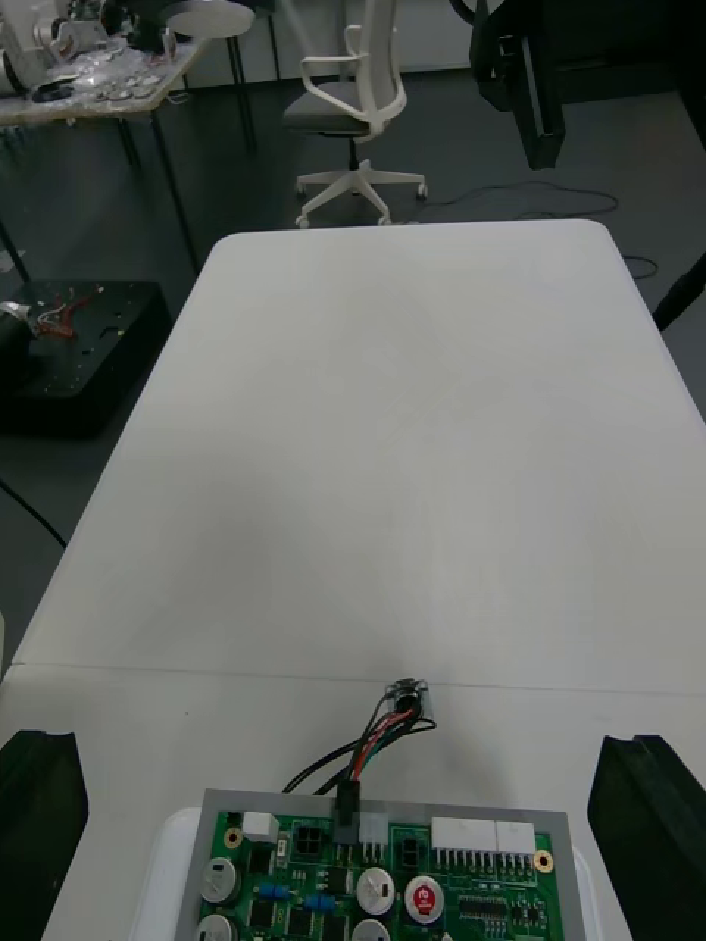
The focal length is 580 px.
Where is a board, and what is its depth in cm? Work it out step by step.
Location: (302, 884)
Opposite edges: (239, 876), (557, 892)
Size in pixels = √((557 − 239)² + (892 − 876)²) = 318 px
Physical size ≈ 15.5 cm
Distance from the camera = focal length × physical size ÷ size in pixels = 580 × 15.5 ÷ 318 = 28.3 cm
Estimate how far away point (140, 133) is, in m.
3.84
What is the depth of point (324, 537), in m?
0.61
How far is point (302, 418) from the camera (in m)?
0.74
